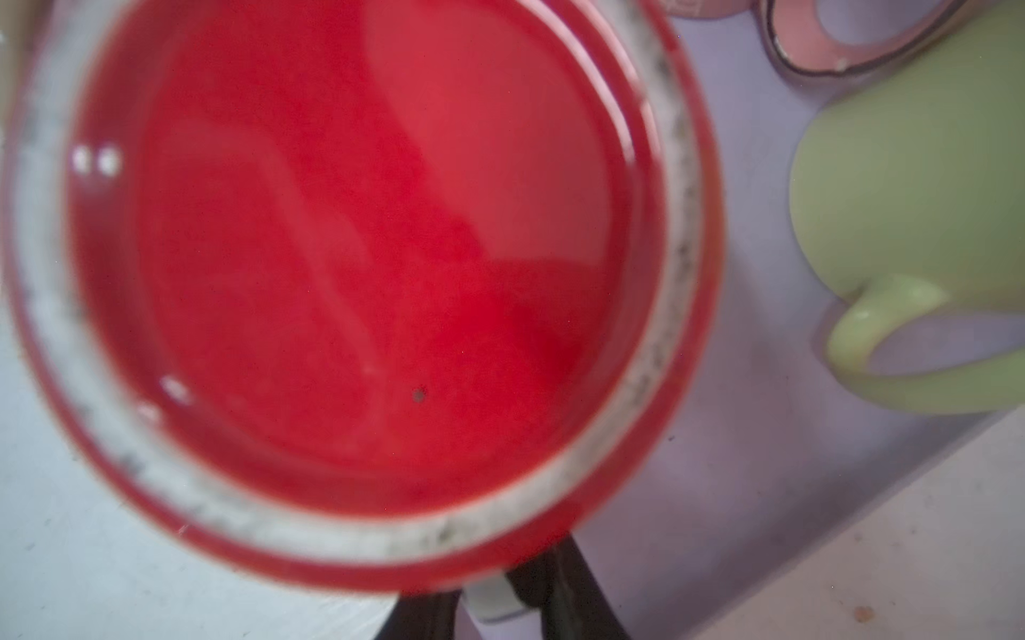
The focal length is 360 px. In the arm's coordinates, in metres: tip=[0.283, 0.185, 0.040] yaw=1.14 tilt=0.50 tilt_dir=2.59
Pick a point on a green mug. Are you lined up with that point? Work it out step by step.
Green mug: pixel (909, 163)
Where the gripper would land: (482, 478)
Error right in the picture ≈ 0.118 m
Error up in the picture ≈ 0.091 m
Picture right, in the arm's axes = (cos(yaw), sin(yaw)) = (cos(1.14), sin(1.14)) = (0.418, 0.909)
Picture up, in the arm's axes = (-sin(yaw), cos(yaw)) = (-0.909, 0.418)
Move = error right · picture right + error up · picture up = 0.118 · (0.418, 0.909) + 0.091 · (-0.909, 0.418) = (-0.033, 0.145) m
Target = tip + move = (0.283, 0.185) + (-0.033, 0.145) = (0.250, 0.330) m
Length of the move = √((-0.033)² + 0.145²) = 0.149 m
Lined up (within 0.02 m)? 0.149 ≥ 0.02, so no
